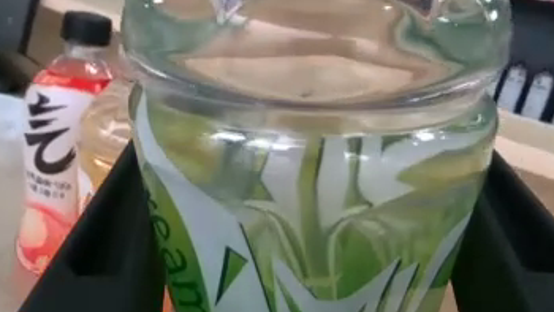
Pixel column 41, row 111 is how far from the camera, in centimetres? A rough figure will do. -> 31 cm
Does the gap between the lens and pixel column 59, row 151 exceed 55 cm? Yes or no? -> no
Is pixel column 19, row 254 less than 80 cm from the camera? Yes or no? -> yes
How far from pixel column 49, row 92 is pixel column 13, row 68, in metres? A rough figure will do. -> 0.59 m
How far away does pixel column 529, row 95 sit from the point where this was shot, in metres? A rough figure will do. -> 1.82 m
